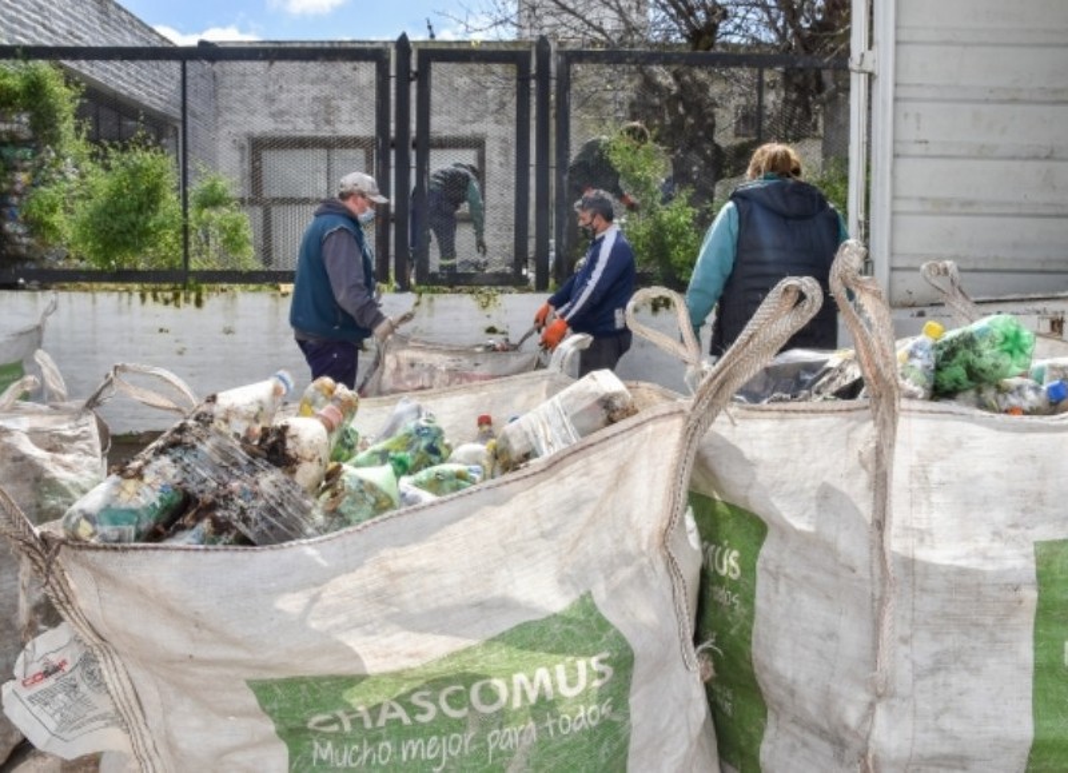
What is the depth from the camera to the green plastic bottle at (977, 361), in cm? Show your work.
Opposite edges: (933, 376), (1035, 336)
Real span across the view ≈ 20.3 cm
Span in pixels = √((1035 − 933)² + (376 − 336)²) = 110 px
Focal length ≈ 1230 px
Distance from the camera = focal length × real span ÷ span in pixels = 1230 × 20.3 ÷ 110 = 227.0 cm
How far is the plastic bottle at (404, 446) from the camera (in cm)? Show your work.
Opposite edges: (346, 463), (438, 424)
Real span across the view ≈ 20.4 cm
Span in pixels = √((438 − 346)² + (463 − 424)²) = 100 px
Distance from the camera = focal length × real span ÷ span in pixels = 1230 × 20.4 ÷ 100 = 250.9 cm
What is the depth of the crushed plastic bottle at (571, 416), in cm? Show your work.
Opposite edges: (492, 458), (627, 387)
Real span across the view ≈ 27.8 cm
Span in pixels = √((627 − 492)² + (458 − 387)²) = 153 px
Distance from the camera = focal length × real span ÷ span in pixels = 1230 × 27.8 ÷ 153 = 223.5 cm
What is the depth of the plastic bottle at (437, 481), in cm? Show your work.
Opposite edges: (412, 486), (480, 467)
Real span across the view ≈ 13.0 cm
Span in pixels = √((480 − 412)² + (486 − 467)²) = 71 px
Distance from the camera = focal length × real span ÷ span in pixels = 1230 × 13.0 ÷ 71 = 225.2 cm
